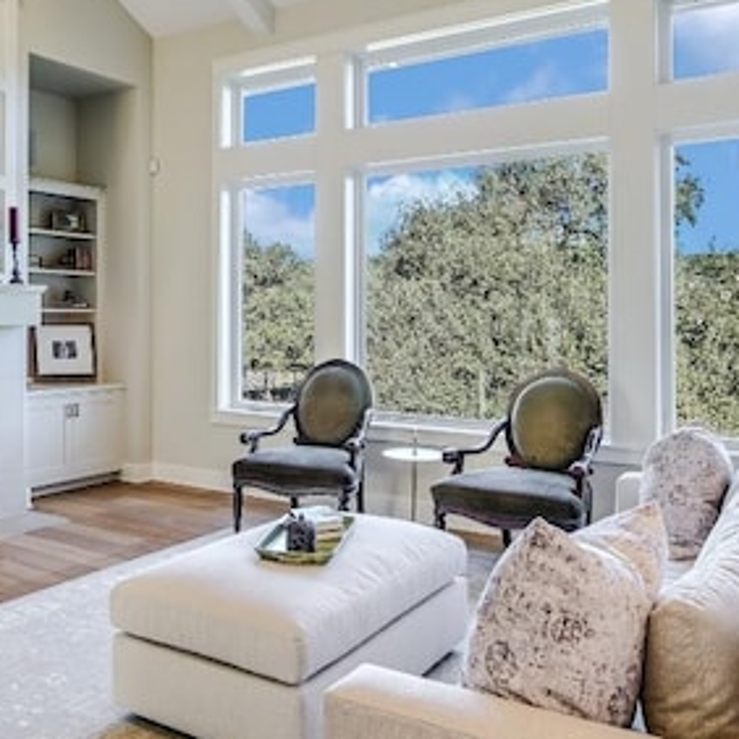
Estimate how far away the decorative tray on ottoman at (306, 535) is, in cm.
291.2
